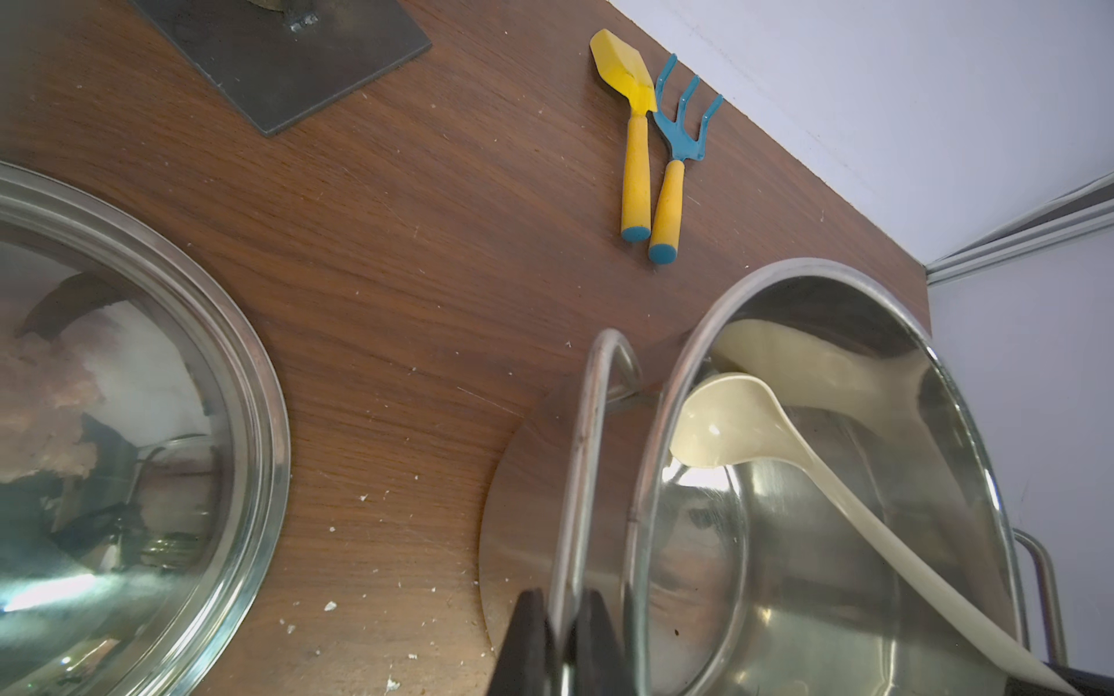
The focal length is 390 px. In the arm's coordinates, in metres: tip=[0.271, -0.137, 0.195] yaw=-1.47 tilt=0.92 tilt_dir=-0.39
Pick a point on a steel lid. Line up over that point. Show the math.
Steel lid: at (145, 431)
Spot straight below the gripper: (406, 533)
Gap right in the picture ≈ -0.127 m
Gap up in the picture ≈ 0.049 m
Picture right, in the arm's axes = (cos(yaw), sin(yaw)) = (cos(-1.47), sin(-1.47)) = (0.101, -0.995)
Picture up, in the arm's axes = (-sin(yaw), cos(yaw)) = (0.995, 0.101)
Move = gap right × picture right + gap up × picture up = -0.127 × (0.101, -0.995) + 0.049 × (0.995, 0.101) = (0.036, 0.131) m
New position = tip + move = (0.271, -0.137) + (0.036, 0.131) = (0.307, -0.006) m
Distance to move = √(0.036² + 0.131²) = 0.136 m
Lined up before the move (within 0.02 m)? 0.136 ≥ 0.02, so no
